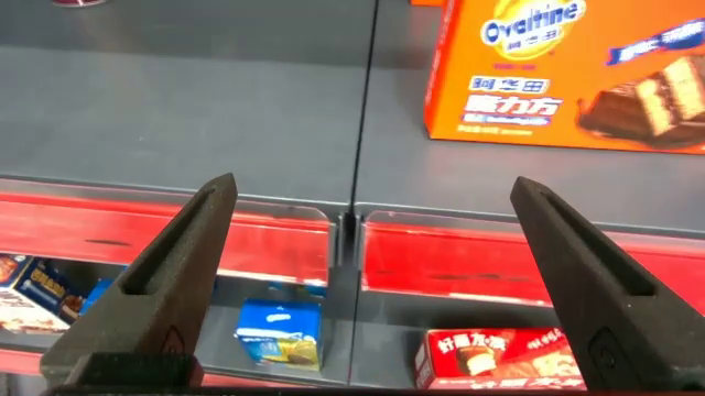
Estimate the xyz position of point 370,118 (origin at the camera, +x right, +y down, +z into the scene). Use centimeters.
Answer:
(1.3, -5.2, 23.5)

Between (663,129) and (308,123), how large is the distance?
20.8 centimetres

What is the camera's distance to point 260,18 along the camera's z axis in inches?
12.37

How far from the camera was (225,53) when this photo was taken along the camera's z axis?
0.920 ft

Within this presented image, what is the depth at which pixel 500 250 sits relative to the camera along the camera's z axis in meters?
0.186

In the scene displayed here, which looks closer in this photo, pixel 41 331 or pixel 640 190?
pixel 640 190

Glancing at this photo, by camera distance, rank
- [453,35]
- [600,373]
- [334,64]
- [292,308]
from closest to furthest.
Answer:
[600,373]
[453,35]
[334,64]
[292,308]

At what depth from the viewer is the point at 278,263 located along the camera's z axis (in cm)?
20.8

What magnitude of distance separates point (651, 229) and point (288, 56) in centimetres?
25.7

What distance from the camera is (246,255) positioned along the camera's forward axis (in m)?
0.206

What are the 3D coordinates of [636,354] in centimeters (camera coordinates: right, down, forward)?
(5.5, 3.0, 6.9)

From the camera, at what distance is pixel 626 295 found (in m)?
0.076

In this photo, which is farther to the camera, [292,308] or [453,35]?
[292,308]

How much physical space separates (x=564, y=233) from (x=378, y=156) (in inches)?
5.10

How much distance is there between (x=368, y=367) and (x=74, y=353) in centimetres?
51.8

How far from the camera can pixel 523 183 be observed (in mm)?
115

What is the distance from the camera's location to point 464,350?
0.443m
